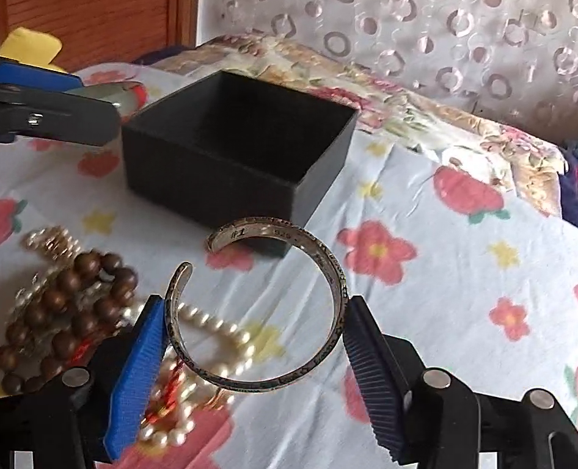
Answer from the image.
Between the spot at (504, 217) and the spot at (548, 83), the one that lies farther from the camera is the spot at (548, 83).
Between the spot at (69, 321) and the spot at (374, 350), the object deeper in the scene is the spot at (69, 321).
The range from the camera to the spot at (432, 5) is 157.2 centimeters.
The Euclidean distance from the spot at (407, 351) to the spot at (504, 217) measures 27.5 centimeters.
